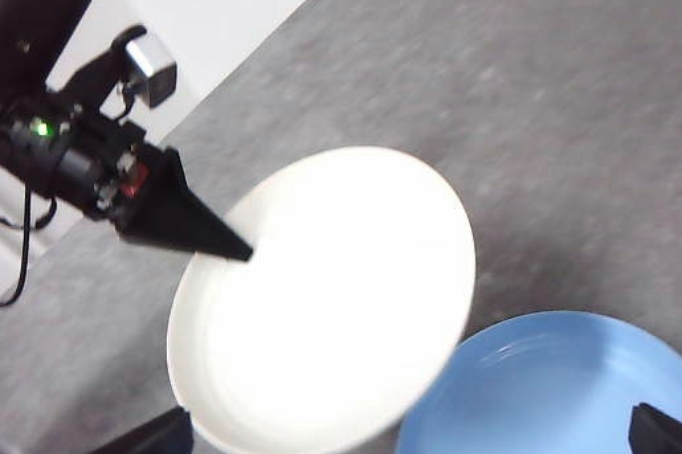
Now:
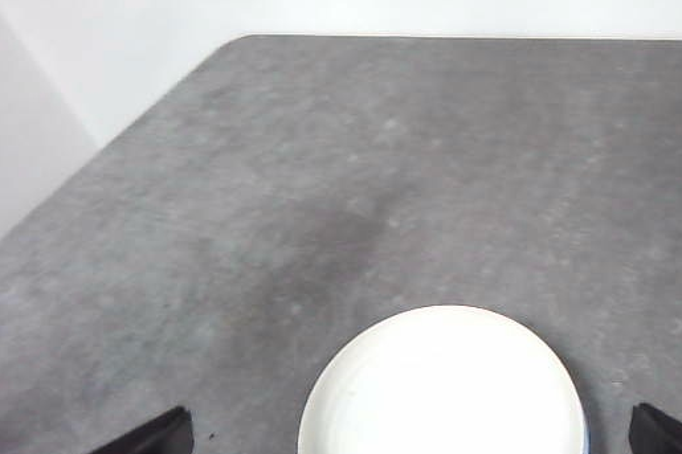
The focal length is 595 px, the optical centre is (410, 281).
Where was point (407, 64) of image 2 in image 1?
[508, 4]
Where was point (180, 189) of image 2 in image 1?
[267, 150]
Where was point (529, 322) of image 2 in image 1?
[638, 313]
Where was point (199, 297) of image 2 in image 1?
hidden
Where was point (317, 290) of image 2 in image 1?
hidden
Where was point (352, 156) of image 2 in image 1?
[443, 112]
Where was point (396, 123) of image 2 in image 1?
[493, 73]
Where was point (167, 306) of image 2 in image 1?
hidden
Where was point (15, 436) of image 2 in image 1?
[106, 398]
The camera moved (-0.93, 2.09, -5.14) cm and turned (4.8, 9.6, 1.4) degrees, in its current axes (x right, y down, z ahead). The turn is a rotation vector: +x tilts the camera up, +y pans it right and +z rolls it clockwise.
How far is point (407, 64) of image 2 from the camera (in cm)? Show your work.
Same point in image 1: (508, 4)
Lens distortion: small
Corrected for the turn = (508, 4) rotated by (-4.8, -9.6, -1.4) degrees = (400, 64)
Parallax in x = 400 - 407 = -7 px, too small to triangulate
Depth by eye ~ 80.7 cm
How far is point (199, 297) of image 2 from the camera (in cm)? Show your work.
Same point in image 1: hidden, so can't triangulate
Depth by eye ~ 60.6 cm
